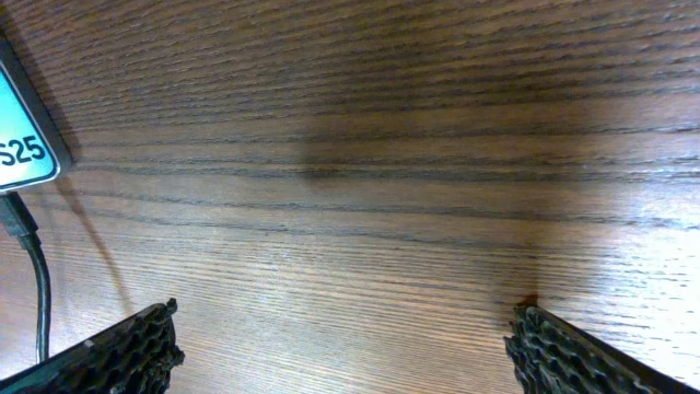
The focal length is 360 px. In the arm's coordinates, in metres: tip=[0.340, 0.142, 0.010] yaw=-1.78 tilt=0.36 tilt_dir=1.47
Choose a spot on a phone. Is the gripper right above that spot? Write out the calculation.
Phone: pixel (35, 157)
Going straight down, the gripper lands at: (369, 279)
Error right in the picture ≈ -0.135 m
Error up in the picture ≈ 0.025 m
Picture right, in the arm's axes = (cos(yaw), sin(yaw)) = (cos(-1.78), sin(-1.78)) = (-0.208, -0.978)
Picture up, in the arm's axes = (-sin(yaw), cos(yaw)) = (0.978, -0.208)
Move = error right × picture right + error up × picture up = -0.135 × (-0.208, -0.978) + 0.025 × (0.978, -0.208) = (0.053, 0.127) m
New position = tip + move = (0.340, 0.142) + (0.053, 0.127) = (0.393, 0.269) m
Length of the move = √(0.053² + 0.127²) = 0.138 m
Lined up (within 0.02 m)? 0.138 ≥ 0.02, so no
